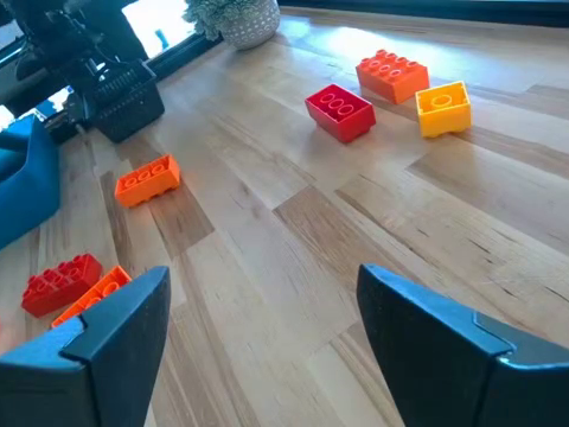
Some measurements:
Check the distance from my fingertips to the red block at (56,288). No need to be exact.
about 26 centimetres
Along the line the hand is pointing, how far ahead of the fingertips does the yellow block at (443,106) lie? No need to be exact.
about 18 centimetres
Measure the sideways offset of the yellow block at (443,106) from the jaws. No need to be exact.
right by 14 centimetres
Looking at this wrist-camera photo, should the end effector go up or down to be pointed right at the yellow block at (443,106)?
up
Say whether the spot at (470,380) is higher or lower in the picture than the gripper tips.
lower
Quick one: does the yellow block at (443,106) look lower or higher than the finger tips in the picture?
higher
